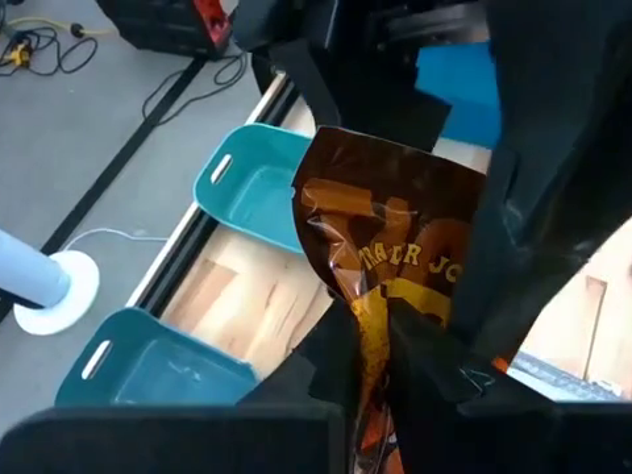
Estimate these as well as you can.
Determine whether point (158, 23) or the held packet near (394, 263) is closer to the camera. -> It's the held packet near (394, 263).
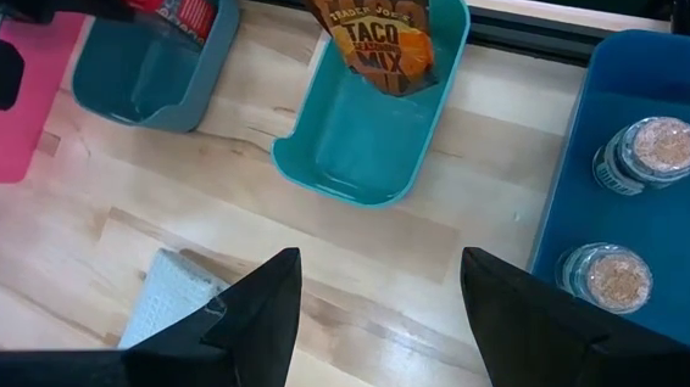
Determine whether the taco-mix packet near (369, 33) or the teal bin near (367, 155) is closer to the camera. -> It's the taco-mix packet.
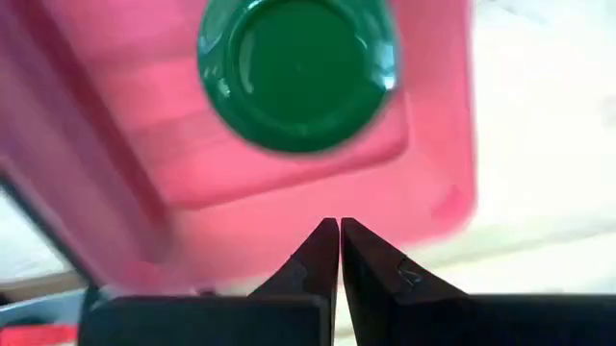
Determine whether point (256, 239) or point (494, 34) is closer to the camera. -> It's point (494, 34).
